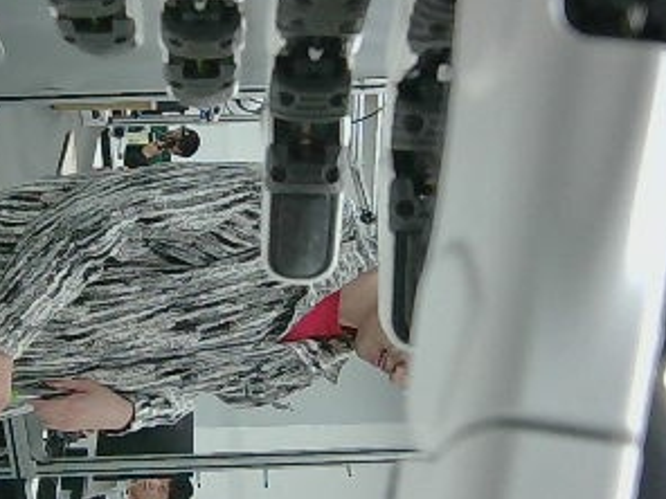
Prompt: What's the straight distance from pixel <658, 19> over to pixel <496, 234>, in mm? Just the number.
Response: 19

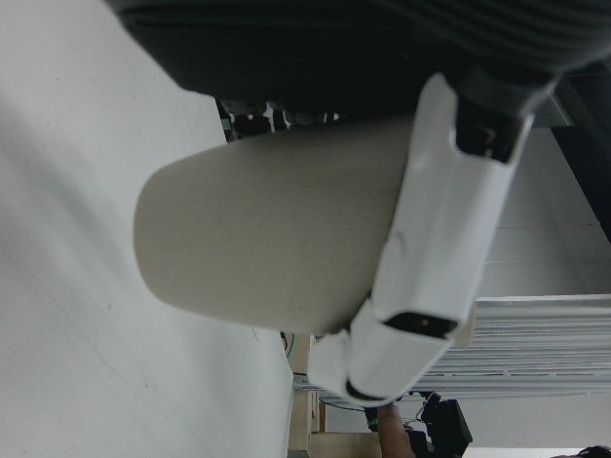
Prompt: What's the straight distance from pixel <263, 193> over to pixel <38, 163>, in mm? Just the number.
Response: 213

